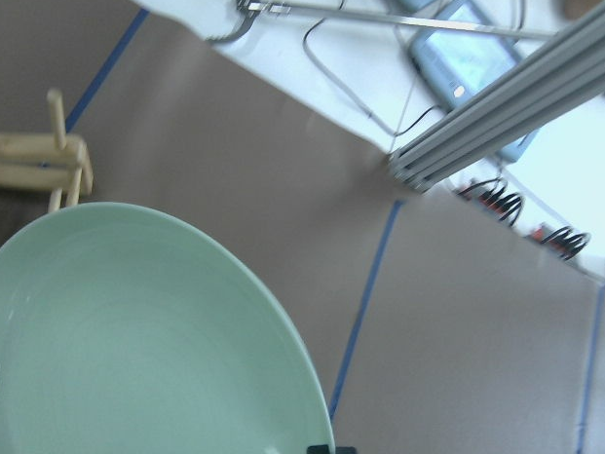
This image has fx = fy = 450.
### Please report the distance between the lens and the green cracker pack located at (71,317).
No green cracker pack visible.

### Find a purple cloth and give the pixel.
No purple cloth visible.

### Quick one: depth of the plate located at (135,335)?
8 inches.

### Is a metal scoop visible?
No.

